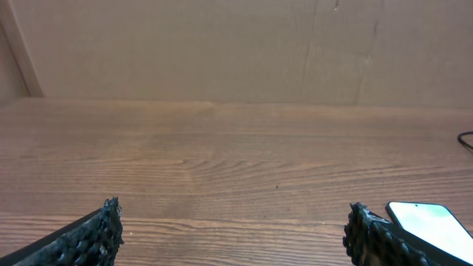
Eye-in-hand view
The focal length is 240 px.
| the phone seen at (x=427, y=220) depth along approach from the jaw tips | 5.8 inches |
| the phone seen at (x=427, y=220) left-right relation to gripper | Right |
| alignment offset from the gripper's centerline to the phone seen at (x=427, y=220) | Right by 9.3 inches / down by 6.1 inches |
